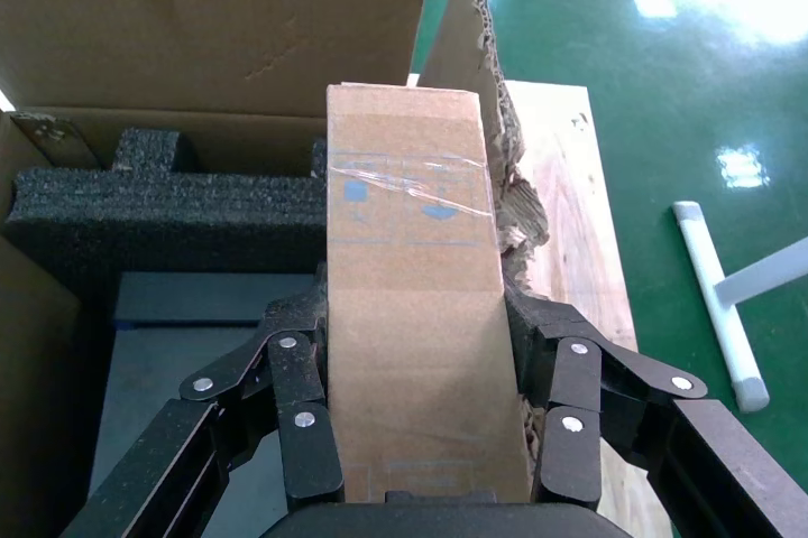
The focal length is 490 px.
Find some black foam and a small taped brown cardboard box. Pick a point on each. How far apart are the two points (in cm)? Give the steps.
Black foam: pixel (140, 218), depth ≈ 33.7 cm
Small taped brown cardboard box: pixel (421, 395), depth ≈ 13.4 cm
Gap in the image plane ≈ 19.2 cm
Depth gap = 33.7 − 13.4 = 20.3 cm
Total distance = √(gap in the image plane² + depth gap²) = √(19.2² + 20.3²) = 27.9 cm
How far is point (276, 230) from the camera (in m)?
0.354
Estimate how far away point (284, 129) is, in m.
0.391
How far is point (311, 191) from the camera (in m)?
0.362
